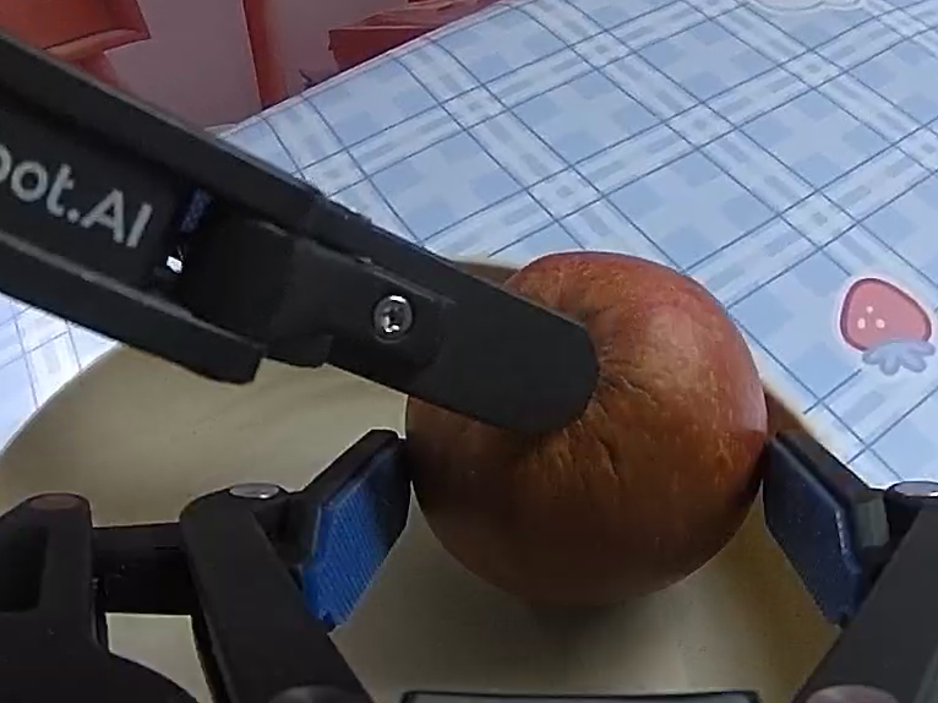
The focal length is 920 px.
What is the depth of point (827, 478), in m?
0.11
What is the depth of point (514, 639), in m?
0.16
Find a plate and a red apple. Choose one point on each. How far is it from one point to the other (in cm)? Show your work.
Plate: at (135, 432), depth: about 18.0 cm
Red apple: at (604, 511), depth: about 11.4 cm
Gap across the image: about 10.0 cm
Depth gap = 18.0 - 11.4 = 6.6 cm
Distance = sqrt(gap across the image^2 + depth gap^2) = sqrt(10.0^2 + 6.6^2) = 12.0 cm
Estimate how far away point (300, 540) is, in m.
0.09
